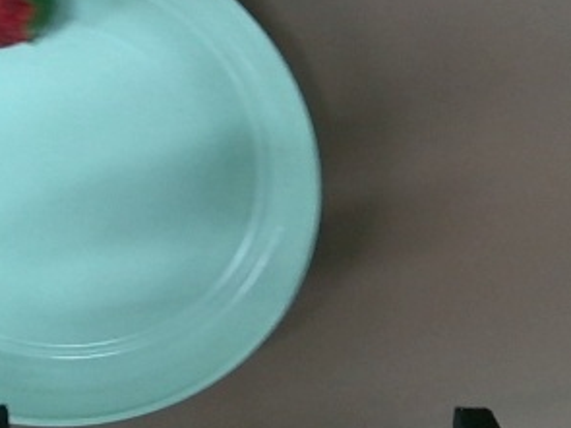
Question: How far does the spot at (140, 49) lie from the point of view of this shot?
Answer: Roughly 0.266m

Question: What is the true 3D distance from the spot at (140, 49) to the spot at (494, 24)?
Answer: Roughly 0.132m

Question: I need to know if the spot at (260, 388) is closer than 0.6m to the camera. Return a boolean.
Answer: True

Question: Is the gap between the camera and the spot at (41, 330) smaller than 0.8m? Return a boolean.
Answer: True

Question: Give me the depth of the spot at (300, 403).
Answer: Roughly 0.345m

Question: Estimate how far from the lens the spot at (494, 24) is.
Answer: Roughly 0.277m

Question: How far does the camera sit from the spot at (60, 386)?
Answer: Roughly 0.311m

